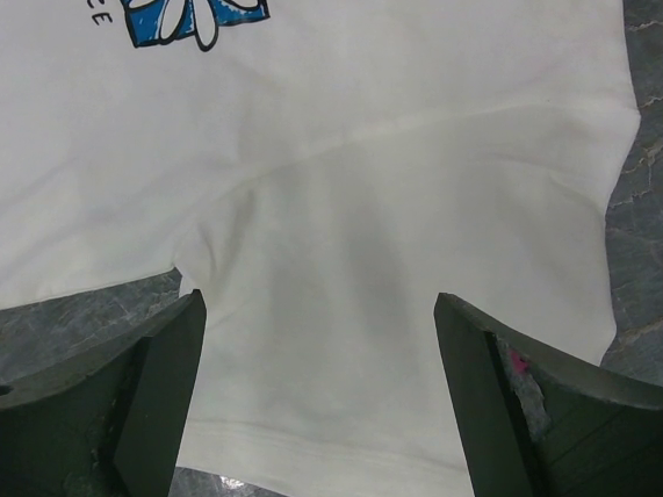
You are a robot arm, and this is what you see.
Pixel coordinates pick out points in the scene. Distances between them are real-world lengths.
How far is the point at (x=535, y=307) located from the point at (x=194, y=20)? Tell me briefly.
About 8.4 in apart.

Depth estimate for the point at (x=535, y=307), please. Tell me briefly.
8.4 in or so.

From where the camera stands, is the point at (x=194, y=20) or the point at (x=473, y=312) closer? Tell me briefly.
The point at (x=473, y=312), it seems.

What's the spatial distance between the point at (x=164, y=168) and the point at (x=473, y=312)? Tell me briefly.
Roughly 6.2 in.

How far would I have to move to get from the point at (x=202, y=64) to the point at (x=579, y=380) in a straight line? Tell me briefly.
The distance is about 8.2 in.

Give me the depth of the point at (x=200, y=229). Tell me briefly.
That's 8.3 in.

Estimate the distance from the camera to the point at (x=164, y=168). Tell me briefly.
Close to 8.4 in.

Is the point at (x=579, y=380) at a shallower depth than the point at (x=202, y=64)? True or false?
True.

